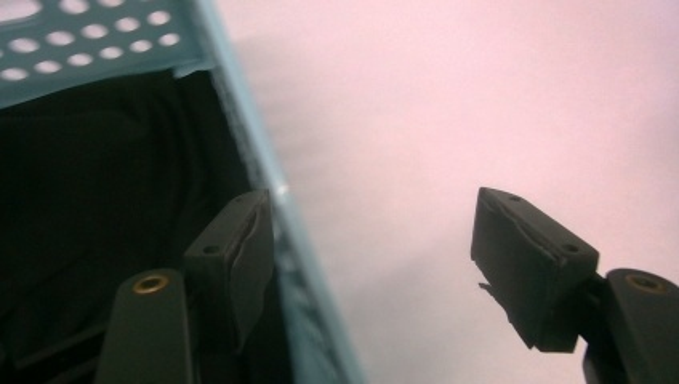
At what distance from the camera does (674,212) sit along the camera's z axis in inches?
9.96

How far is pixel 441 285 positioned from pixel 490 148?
0.100 meters

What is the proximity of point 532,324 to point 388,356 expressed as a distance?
0.137m

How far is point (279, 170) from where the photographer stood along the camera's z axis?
0.206 m

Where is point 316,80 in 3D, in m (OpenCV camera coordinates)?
(-0.014, -0.071, 0.223)

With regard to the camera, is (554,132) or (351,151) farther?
(554,132)

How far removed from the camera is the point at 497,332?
0.209 metres

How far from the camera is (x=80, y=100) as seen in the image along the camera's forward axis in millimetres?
187

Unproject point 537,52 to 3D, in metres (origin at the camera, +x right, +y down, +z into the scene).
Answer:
(0.152, -0.106, 0.262)

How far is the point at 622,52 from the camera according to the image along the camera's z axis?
27.8 centimetres

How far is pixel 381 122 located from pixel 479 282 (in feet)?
0.386

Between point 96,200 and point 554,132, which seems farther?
point 554,132

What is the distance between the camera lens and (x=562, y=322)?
0.233 feet

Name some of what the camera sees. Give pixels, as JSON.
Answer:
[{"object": "unlabelled blue basket", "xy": [241, 136]}]

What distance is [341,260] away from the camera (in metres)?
0.201

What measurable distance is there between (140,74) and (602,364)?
0.761 feet

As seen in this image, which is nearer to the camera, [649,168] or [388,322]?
[388,322]

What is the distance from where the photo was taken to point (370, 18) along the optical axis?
9.48 inches
